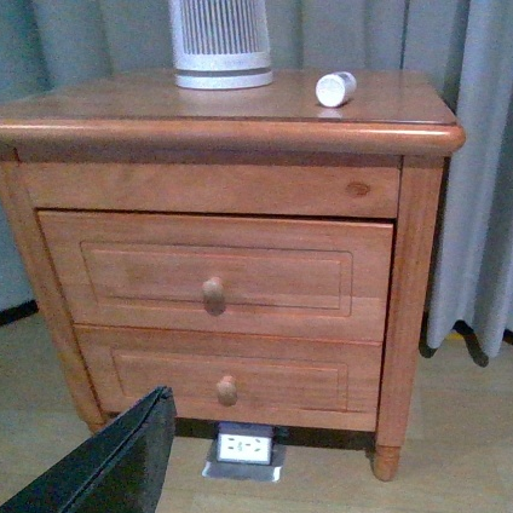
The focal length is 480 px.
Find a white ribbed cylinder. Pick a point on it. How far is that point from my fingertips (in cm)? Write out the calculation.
Where the fingertips would meet: at (366, 404), depth ~ 10.0 cm
White ribbed cylinder: at (222, 44), depth ~ 56.5 cm
Ahead = object depth - fingertip depth = 56.5 - 10.0 = 46.5 cm
Right of the fingertips ~ -13.3 cm
Down from the fingertips ~ -32.0 cm
Straight-line distance = sqrt(ahead**2 + right**2 + down**2) = sqrt(46.5**2 + (-13.3)**2 + (-32.0)**2) = 58.0 cm
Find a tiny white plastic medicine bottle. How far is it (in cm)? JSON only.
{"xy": [334, 88], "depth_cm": 46.1}
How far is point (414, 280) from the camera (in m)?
0.500
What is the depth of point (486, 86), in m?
0.677
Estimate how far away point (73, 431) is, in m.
0.773
